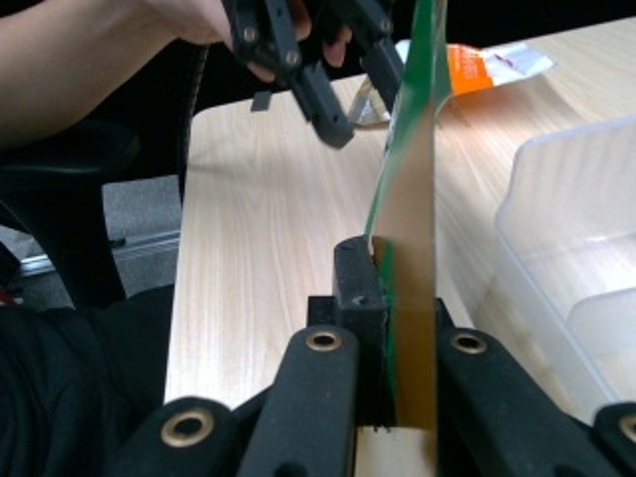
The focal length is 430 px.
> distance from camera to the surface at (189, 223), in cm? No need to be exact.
The depth is 39 centimetres.
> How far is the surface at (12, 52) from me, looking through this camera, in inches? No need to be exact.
The depth is 13 inches.
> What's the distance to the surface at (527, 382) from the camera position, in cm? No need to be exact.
The depth is 6 centimetres.
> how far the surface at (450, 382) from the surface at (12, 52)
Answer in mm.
Roughly 416 millimetres.
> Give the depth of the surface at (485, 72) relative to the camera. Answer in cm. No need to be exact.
44 centimetres.
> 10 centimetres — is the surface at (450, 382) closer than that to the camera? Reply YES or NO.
YES
